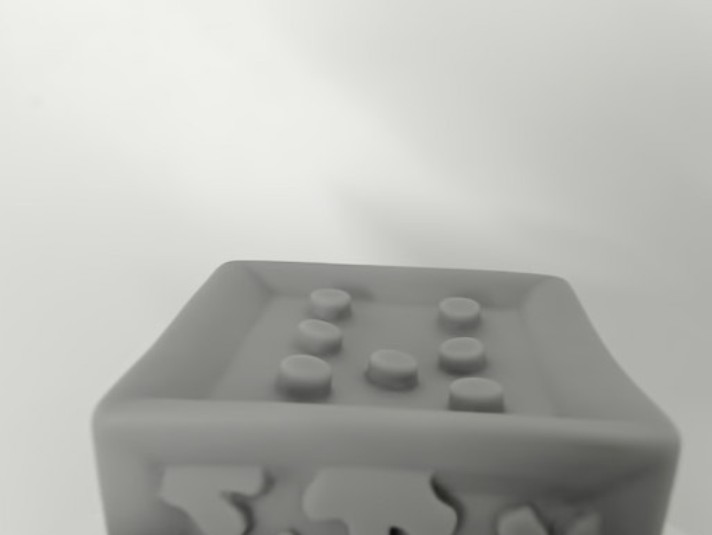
Question: Say the depth of the point at (697, 378). (in inches) Roughly is fine.
Answer: 8

Question: Report the depth value at the point at (218, 429). (in inches) Roughly is fine.
Answer: 3

Question: What's the camera's distance to the point at (470, 197) (inches)? Roughly is fine.
Answer: 7

Question: Range to the point at (146, 461) (inches)? Roughly is fine.
Answer: 3

